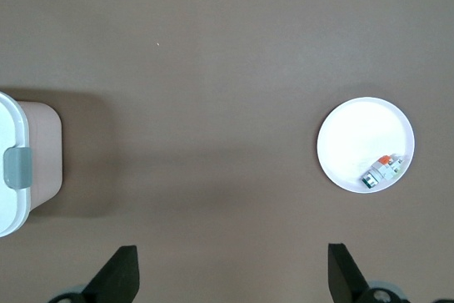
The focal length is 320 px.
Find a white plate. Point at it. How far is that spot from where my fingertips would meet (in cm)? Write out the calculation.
Where the fingertips would meet: at (233, 250), depth ≈ 16.4 cm
White plate: at (366, 129), depth ≈ 62.2 cm
Ahead = object depth - fingertip depth = 62.2 - 16.4 = 45.8 cm
Right of the fingertips ≈ 22.7 cm
Down from the fingertips ≈ -6.6 cm
Total distance = sqrt(ahead^2 + right^2 + down^2) = sqrt(45.8^2 + 22.7^2 + (-6.6)^2) = 51.5 cm
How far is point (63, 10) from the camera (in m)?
0.625
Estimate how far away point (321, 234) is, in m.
0.654
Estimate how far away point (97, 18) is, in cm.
62.4
